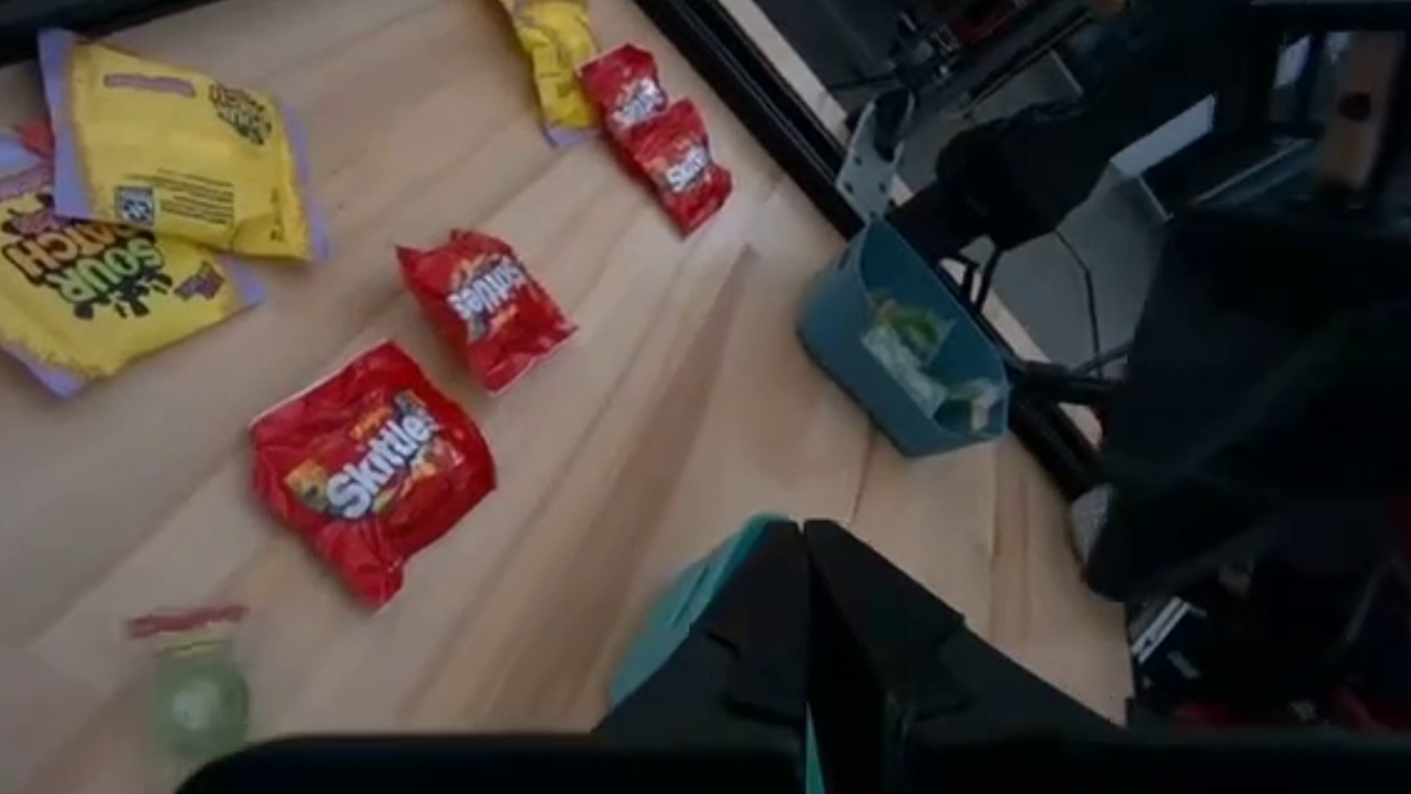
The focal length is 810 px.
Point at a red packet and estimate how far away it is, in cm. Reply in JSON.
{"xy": [374, 466], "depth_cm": 26.4}
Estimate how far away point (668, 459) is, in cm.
38.3
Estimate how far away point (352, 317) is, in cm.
29.8
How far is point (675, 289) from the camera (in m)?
0.45
